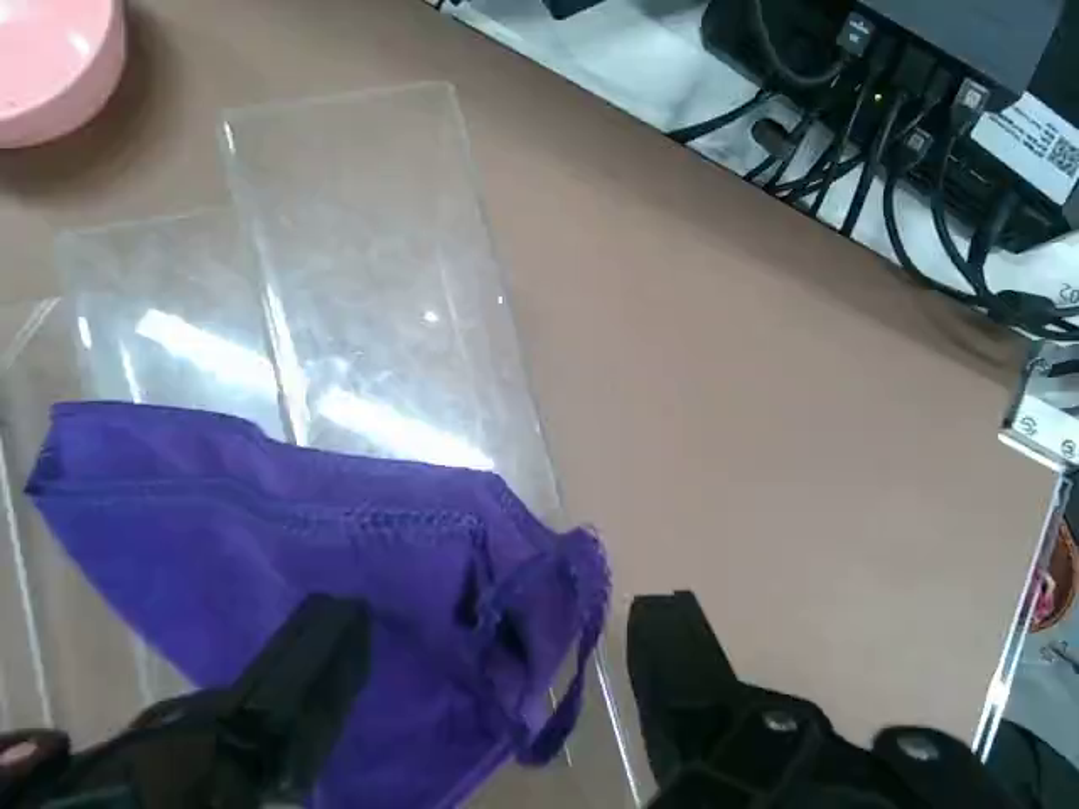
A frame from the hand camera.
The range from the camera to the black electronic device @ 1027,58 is 0.36 m.
